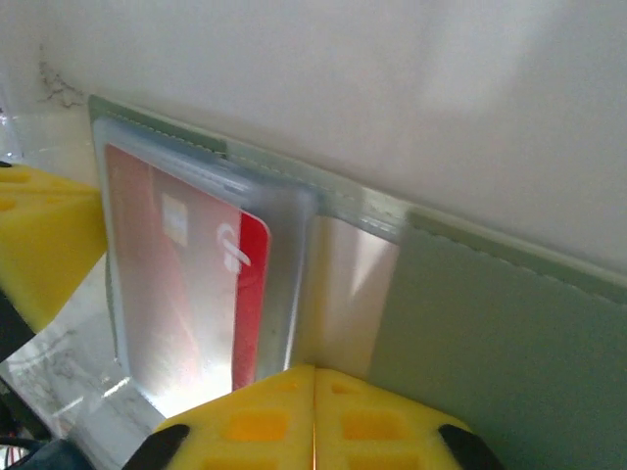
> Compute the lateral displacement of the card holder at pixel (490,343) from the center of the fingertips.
right: 2.9cm
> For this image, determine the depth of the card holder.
roughly 6.4cm
